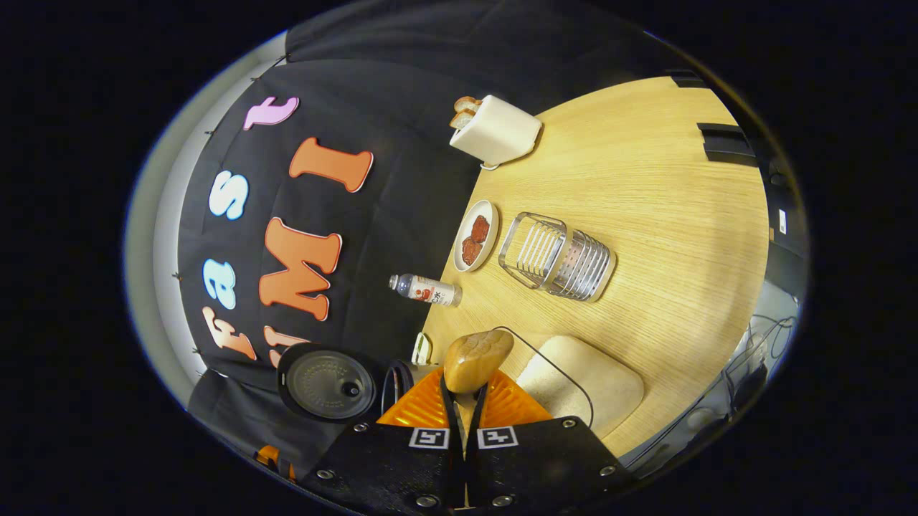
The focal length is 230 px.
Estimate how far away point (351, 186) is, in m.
0.67
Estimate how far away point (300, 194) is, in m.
0.61
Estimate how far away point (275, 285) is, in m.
0.64
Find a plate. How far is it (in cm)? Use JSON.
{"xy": [483, 208], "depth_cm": 61.3}
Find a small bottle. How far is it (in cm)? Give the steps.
Location: (422, 289)
Opposite edges: (389, 281), (460, 297)
Apparent span = sqrt((460 - 389)**2 + (297 - 281)**2) = 73 px
True span ~ 18.7 cm
Distance from the camera = focal length * true span / apparent span = 230 * 18.7 / 73 = 58.9 cm
